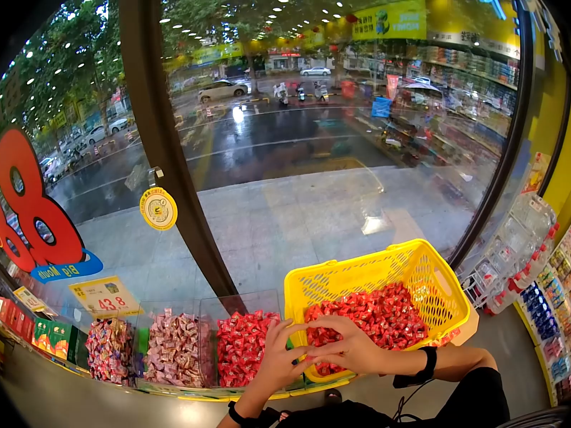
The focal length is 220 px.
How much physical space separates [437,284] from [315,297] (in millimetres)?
401

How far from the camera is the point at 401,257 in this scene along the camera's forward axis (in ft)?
2.021

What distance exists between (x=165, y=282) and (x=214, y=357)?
5.717ft

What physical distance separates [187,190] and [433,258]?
72.1cm

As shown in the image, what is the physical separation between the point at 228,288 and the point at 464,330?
1008 millimetres

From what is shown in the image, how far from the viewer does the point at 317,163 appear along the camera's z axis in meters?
1.057

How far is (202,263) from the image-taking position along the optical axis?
61.7cm

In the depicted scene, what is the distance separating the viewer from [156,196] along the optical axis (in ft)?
1.222

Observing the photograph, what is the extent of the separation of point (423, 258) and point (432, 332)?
0.837 ft

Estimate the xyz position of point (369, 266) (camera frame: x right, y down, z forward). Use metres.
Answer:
(0.252, 0.159, 0.612)

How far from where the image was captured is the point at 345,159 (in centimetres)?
110.4

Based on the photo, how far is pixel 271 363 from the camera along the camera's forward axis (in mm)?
326

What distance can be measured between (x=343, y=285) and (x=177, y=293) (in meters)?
1.881

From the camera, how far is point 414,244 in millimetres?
586

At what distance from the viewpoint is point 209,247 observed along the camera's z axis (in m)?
0.606

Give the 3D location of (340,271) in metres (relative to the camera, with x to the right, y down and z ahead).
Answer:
(0.157, 0.164, 0.598)

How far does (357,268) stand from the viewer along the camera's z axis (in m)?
0.607

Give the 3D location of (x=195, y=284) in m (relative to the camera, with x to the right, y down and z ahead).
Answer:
(-0.913, 0.696, 1.982)
